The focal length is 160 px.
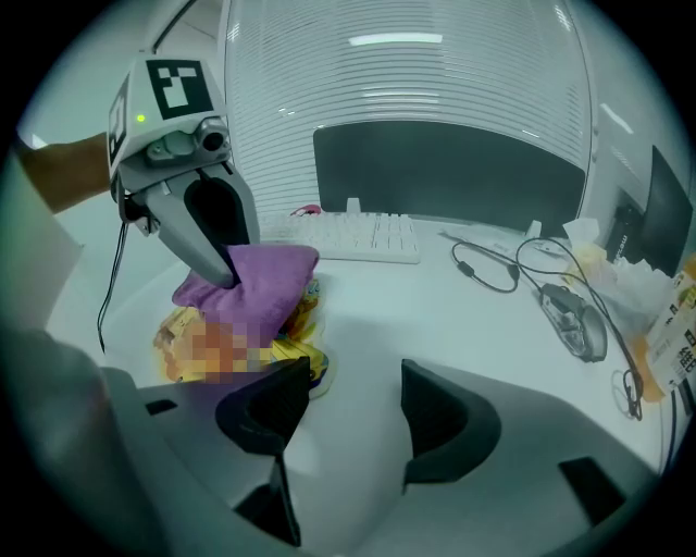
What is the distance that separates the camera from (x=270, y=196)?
1.777 feet

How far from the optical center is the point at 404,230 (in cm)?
26.6

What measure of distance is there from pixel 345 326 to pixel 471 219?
451 mm

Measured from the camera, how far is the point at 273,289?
0.107 metres

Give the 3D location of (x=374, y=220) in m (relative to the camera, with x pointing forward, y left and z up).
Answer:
(0.293, -0.047, 0.109)

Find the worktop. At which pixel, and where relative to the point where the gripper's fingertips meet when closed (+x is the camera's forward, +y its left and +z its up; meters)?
(457,316), offset (0.038, -0.115, 0.016)

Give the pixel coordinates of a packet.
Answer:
(679, 343)

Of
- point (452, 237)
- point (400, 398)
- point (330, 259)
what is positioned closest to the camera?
point (400, 398)

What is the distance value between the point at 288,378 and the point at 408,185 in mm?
456

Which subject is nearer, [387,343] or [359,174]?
[387,343]

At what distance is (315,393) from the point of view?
0.316 feet

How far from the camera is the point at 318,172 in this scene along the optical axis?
417 mm

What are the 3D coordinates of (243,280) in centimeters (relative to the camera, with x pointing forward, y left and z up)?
(11.1, 8.0, -0.1)

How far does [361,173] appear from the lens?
1.280 ft

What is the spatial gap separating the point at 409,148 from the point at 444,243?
250 mm

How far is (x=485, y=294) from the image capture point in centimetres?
16.5

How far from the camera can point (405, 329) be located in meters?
0.139

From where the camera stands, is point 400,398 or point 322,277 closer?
point 400,398

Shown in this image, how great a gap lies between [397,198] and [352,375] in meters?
0.429
